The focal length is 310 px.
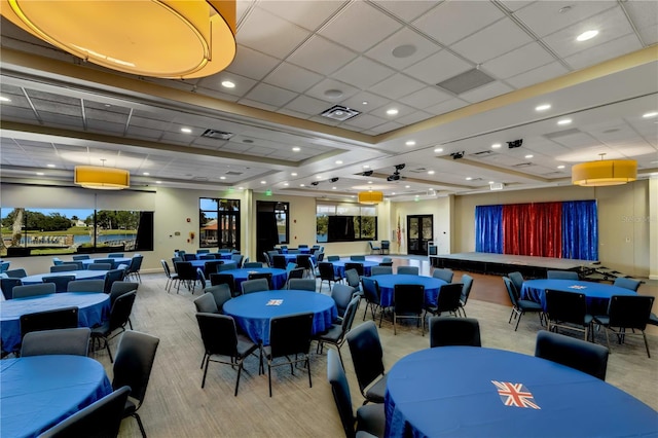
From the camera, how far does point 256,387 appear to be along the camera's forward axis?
11.7 feet

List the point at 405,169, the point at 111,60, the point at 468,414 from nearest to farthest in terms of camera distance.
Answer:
the point at 468,414, the point at 111,60, the point at 405,169

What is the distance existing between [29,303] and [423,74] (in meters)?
6.16

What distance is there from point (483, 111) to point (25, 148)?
981 centimetres

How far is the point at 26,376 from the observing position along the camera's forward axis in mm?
2154

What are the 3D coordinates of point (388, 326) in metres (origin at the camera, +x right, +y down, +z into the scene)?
(1.11, 2.01, 5.72)

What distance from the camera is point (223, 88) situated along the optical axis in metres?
4.39

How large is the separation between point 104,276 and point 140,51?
21.0ft

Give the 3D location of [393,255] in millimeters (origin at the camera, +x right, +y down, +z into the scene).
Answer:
(4016, 2281, 19078)

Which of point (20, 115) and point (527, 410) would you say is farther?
point (20, 115)

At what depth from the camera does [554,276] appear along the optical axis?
21.9 ft

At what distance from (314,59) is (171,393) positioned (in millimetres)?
4198

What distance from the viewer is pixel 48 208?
35.2 feet

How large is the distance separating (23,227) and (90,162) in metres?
4.64

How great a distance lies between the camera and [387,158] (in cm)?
782

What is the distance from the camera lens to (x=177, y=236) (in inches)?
516

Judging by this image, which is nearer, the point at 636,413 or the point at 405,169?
the point at 636,413

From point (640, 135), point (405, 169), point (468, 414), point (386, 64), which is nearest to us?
point (468, 414)

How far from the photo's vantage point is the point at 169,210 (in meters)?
12.9

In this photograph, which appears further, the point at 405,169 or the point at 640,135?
the point at 405,169

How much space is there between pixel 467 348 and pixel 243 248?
12975mm

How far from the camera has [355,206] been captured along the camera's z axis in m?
19.3

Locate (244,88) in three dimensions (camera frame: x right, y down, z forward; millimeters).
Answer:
(-1220, -1871, 4391)
